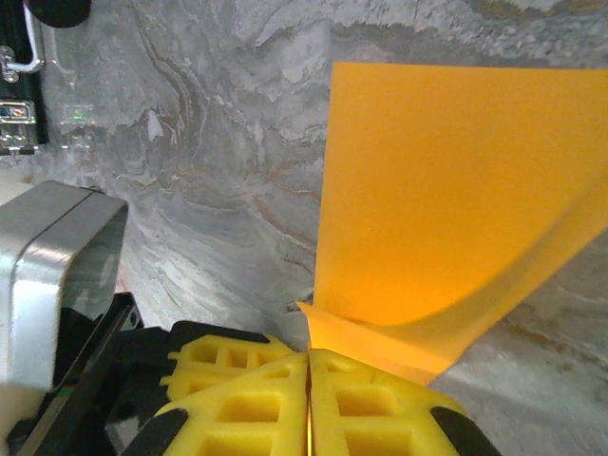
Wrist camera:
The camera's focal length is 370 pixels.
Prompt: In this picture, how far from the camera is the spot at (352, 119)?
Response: ~4.5 in.

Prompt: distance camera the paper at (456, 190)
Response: ~3.7 in.

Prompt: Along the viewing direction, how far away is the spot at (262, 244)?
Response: ~6.4 in.

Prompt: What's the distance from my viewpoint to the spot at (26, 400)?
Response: ~4.3 in.

